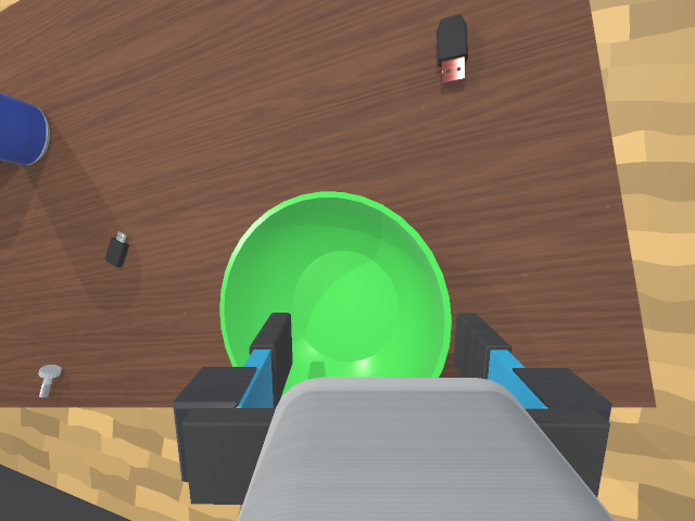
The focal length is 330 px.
* **camera depth of the plug at (452, 49):** 178 mm
* **the bowl at (339, 290) vs the bolt at (48, 375) nearer:** The bowl
* **the point at (16, 152) depth (from camera):** 275 mm
* **distance between the plug at (452, 49) and the point at (358, 252):** 121 mm
